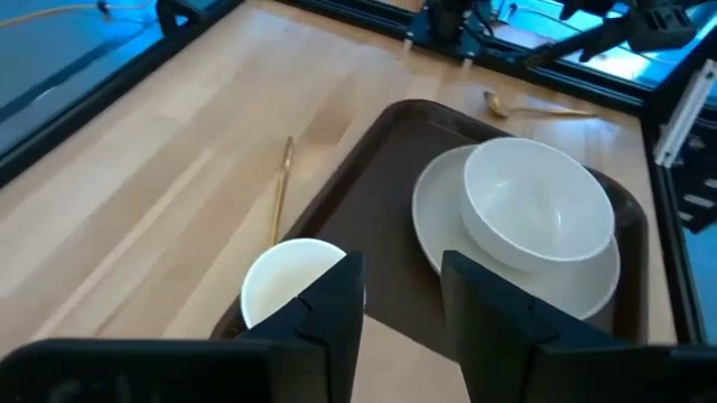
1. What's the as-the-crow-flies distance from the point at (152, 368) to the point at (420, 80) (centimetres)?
59.6 cm.
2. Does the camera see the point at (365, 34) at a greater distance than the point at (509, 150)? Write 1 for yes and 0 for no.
1
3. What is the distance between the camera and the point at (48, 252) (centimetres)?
34.2 cm.
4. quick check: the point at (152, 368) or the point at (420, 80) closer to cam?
The point at (152, 368).
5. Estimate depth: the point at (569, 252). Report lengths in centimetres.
37.2 cm.
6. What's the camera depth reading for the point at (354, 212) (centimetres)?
40.9 cm.
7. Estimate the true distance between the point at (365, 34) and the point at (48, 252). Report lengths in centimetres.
54.9 cm.
